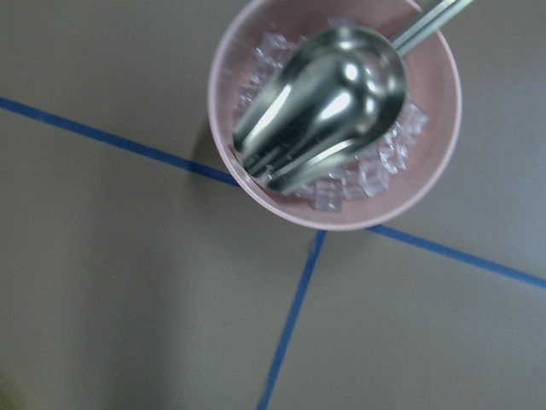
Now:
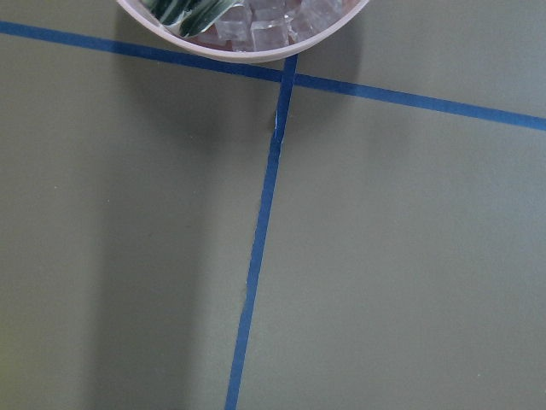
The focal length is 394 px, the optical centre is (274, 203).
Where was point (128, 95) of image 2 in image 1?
[194, 207]
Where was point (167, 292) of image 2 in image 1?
[199, 377]
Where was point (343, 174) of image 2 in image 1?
[360, 295]
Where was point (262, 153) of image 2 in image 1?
[298, 270]
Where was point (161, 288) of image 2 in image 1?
[194, 373]
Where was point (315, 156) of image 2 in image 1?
[340, 278]
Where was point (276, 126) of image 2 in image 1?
[313, 250]
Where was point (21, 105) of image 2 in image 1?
[99, 202]
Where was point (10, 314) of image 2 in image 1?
[54, 383]
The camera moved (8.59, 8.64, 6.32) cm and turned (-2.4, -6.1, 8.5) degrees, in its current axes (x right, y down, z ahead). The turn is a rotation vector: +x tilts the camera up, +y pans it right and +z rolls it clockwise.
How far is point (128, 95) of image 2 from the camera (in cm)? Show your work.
Same point in image 1: (194, 207)
Lens distortion: small
With the camera's turn undone = (194, 207) rotated by (2.4, 6.1, -8.5) degrees = (237, 199)
Disparity in x = 237 - 128 = 109 px
Pixels from centre = 237 - 274 = -37 px
Depth = (focal length · move right - pixels from centre · move ahead) / disparity = (394 · 8.59 - (-37) · 6.32) / 109 = (3384.46 - (-233.84)) / 109 = 3618.3 / 109 = 33.2 cm
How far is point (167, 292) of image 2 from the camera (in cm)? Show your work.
Same point in image 1: (199, 377)
Lens distortion: small
With the camera's turn undone = (199, 377) rotated by (2.4, 6.1, -8.5) degrees = (267, 362)
Disparity in x = 267 - 167 = 100 px
Pixels from centre = 267 - 274 = -7 px
Depth = (focal length · move right - pixels from centre · move ahead) / disparity = (394 · 8.59 - (-7) · 6.32) / 100 = (3384.46 - (-44.24)) / 100 = 3428.7 / 100 = 34.3 cm
